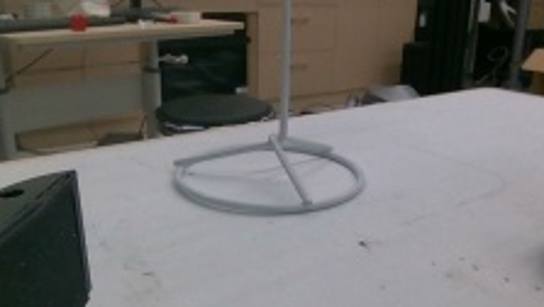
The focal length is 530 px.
<question>What's the range from the camera to point 379,3?
[A] 0.590 metres
[B] 1.058 metres
[C] 3.403 metres
[D] 1.897 metres</question>
<answer>C</answer>
<question>How far off is point 391,140 from whoever took this picture?
[A] 1.052 metres
[B] 0.483 metres</question>
<answer>B</answer>
<question>i need the depth for point 384,230
[A] 0.996 metres
[B] 0.553 metres
[C] 1.792 metres
[D] 0.307 metres</question>
<answer>D</answer>
<question>What's nearer the camera in this picture, point 530,291 or point 496,59?
[A] point 530,291
[B] point 496,59</question>
<answer>A</answer>
<question>how far away is point 332,244 from point 496,59
[A] 3.692 metres
[B] 7.444 metres</question>
<answer>A</answer>
<question>How much distance lies between point 530,291 and point 391,140, point to point?
[A] 0.250 metres
[B] 0.146 metres</question>
<answer>A</answer>
<question>Using depth, how far is point 384,230 from point 379,3?
[A] 5.103 metres
[B] 3.315 metres</question>
<answer>B</answer>
